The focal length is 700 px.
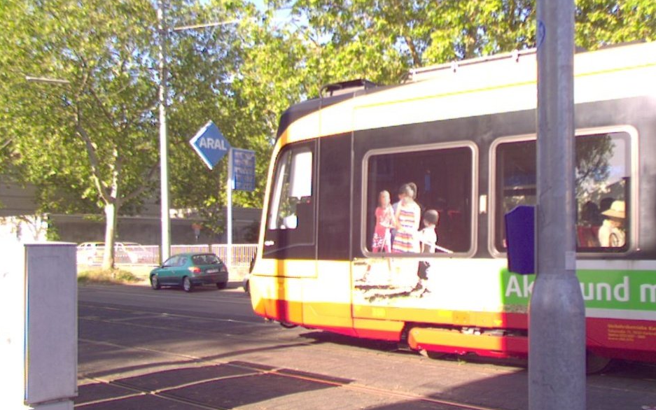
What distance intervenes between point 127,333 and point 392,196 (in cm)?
550

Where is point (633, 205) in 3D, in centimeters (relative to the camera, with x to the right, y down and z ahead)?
(356, 0, 791)

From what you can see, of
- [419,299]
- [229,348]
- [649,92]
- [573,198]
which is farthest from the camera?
[229,348]

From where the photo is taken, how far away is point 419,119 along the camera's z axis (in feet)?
26.4

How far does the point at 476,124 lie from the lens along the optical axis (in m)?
7.60

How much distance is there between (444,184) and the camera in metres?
7.88

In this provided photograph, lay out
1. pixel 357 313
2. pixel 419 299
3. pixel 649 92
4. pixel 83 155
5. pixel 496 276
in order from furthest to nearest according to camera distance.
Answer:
pixel 83 155 > pixel 357 313 > pixel 419 299 > pixel 496 276 > pixel 649 92

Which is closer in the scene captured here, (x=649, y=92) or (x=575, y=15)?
(x=575, y=15)

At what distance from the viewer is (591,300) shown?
6696mm

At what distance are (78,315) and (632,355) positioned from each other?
5021 mm

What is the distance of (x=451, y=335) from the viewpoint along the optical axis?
8.22 meters

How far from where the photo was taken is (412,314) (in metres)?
7.98

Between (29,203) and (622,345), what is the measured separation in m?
71.3

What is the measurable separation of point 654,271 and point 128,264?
110 ft

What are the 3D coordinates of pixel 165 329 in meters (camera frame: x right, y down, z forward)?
(-2.81, 2.12, 12.33)

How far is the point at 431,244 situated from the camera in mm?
7857

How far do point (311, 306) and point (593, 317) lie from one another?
3769mm

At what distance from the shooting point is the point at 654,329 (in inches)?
250

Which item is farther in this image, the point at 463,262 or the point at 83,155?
the point at 83,155

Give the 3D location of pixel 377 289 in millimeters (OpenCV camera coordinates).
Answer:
(600, 987, 8309)

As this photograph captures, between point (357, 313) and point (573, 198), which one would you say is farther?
point (357, 313)

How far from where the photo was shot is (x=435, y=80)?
8069 mm

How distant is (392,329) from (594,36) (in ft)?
21.4
